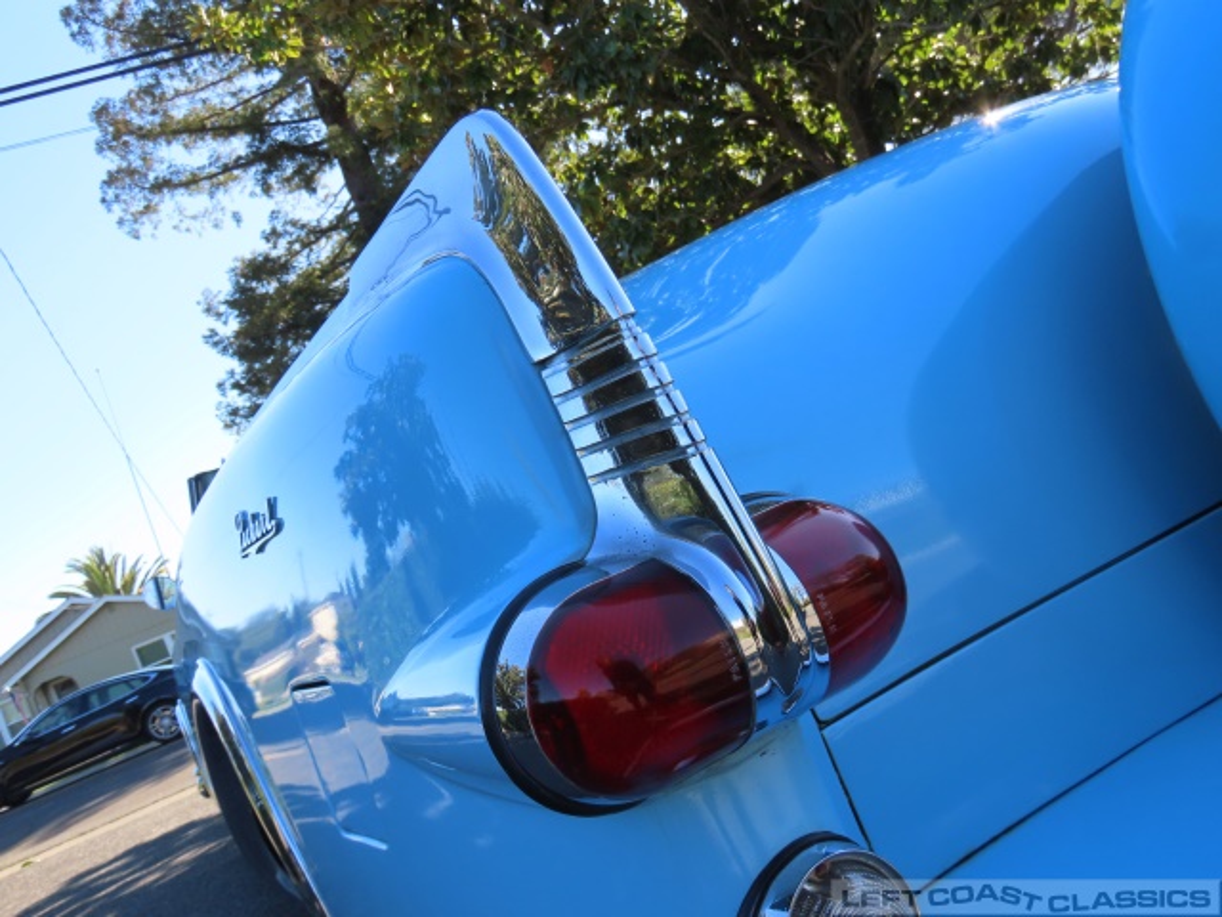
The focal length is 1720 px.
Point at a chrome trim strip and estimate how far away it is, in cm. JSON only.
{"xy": [594, 405], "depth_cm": 95.4}
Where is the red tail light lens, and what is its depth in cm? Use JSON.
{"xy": [636, 684], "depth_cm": 88.3}
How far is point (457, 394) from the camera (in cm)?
109.4
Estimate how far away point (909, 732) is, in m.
1.065
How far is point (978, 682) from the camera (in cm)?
108.8
